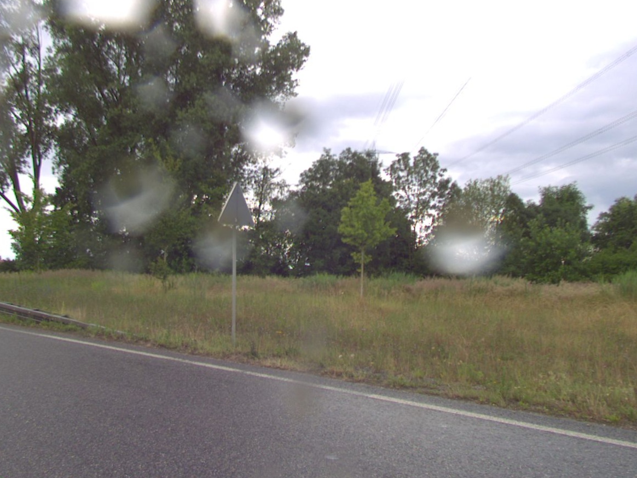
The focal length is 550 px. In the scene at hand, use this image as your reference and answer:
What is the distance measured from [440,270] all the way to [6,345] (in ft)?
111

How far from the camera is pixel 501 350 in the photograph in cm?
1096

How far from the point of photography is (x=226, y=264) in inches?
1674

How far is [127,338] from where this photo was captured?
943cm

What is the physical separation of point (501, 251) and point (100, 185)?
37035 mm

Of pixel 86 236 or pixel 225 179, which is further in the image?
pixel 86 236

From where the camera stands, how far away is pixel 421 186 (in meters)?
38.6

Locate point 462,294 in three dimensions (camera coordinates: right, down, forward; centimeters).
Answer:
(574, 217, 2262)

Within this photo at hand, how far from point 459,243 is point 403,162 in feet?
22.6

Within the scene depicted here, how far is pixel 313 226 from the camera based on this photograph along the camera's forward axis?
38.9 metres

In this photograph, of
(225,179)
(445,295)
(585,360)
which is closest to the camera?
(585,360)

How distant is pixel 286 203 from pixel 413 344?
35380mm

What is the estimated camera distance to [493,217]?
129 feet

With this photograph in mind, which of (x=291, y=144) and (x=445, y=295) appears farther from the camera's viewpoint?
(x=291, y=144)

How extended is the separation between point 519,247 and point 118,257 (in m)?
32.9

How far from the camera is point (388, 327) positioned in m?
14.0

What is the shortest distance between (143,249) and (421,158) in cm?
2523

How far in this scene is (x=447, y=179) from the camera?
3799 centimetres

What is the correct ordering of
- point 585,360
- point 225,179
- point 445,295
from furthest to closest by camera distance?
point 225,179, point 445,295, point 585,360

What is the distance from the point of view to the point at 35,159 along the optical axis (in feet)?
180

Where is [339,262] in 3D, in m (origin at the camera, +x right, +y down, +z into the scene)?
(1.47, 1.72, 41.29)

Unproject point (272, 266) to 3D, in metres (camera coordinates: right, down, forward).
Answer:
(-3.52, 1.99, 40.93)

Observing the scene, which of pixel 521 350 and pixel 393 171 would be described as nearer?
pixel 521 350
